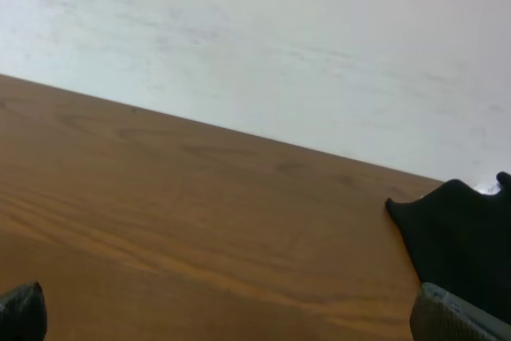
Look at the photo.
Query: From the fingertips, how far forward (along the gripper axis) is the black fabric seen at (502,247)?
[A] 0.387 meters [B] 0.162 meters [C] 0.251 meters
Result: C
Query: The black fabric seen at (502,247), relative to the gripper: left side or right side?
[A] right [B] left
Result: A
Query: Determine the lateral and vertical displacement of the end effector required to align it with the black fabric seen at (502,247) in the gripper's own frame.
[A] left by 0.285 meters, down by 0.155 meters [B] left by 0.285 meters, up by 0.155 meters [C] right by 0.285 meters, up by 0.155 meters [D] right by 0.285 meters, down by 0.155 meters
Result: D
